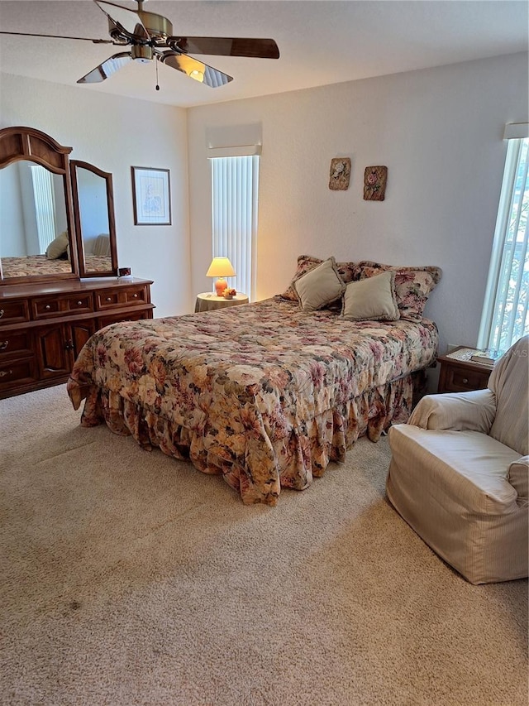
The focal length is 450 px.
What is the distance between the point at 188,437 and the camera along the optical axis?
267cm

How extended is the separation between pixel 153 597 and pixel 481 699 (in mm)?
1215

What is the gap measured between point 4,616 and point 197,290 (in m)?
4.34

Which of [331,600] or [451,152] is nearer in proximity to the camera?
[331,600]

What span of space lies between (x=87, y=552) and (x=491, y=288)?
3162mm

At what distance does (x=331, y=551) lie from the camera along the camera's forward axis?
82.2 inches

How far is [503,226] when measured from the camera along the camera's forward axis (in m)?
3.24

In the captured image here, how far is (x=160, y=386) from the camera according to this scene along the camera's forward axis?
262 cm

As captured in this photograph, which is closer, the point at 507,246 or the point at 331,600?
the point at 331,600

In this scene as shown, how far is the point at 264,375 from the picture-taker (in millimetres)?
2332

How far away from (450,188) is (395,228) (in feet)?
1.71

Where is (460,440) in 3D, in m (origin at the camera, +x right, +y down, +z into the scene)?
(0.98, 0.44, 2.24)

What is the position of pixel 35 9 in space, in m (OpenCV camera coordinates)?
(-1.28, -1.91, 2.51)

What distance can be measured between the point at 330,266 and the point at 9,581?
123 inches

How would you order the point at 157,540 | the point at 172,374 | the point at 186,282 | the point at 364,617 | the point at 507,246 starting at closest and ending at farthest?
1. the point at 364,617
2. the point at 157,540
3. the point at 172,374
4. the point at 507,246
5. the point at 186,282

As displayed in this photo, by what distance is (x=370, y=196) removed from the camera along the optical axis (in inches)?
153

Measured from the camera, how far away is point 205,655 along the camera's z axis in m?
1.58

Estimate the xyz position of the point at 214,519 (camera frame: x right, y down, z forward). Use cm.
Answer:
(-25, 84, 228)

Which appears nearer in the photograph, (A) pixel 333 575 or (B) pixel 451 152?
(A) pixel 333 575

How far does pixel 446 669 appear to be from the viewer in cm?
156

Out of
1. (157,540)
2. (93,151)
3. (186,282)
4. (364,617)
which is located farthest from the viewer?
(186,282)

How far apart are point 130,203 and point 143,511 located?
11.7ft

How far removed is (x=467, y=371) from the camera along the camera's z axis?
10.0 ft
